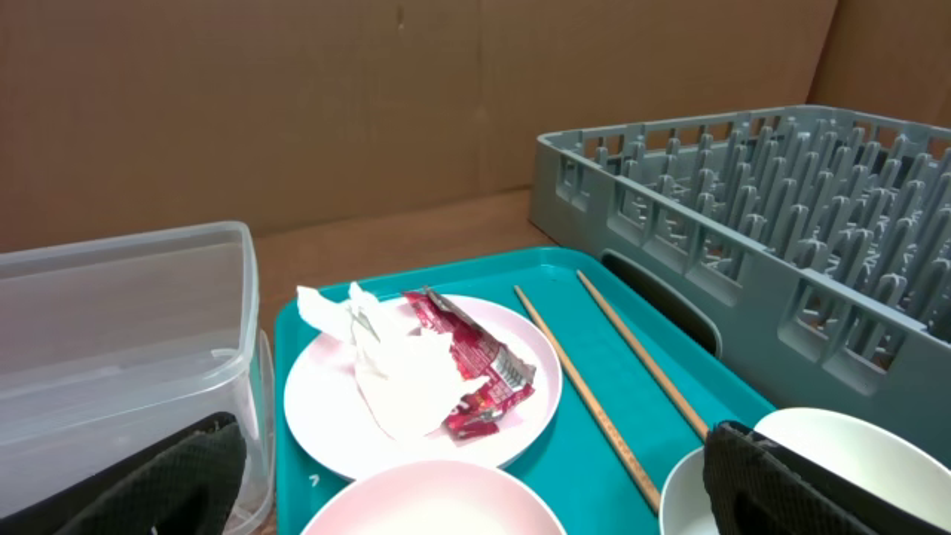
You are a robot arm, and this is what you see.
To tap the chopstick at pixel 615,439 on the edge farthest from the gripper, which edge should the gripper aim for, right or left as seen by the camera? right
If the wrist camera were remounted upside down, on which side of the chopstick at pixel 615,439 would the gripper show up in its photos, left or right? right
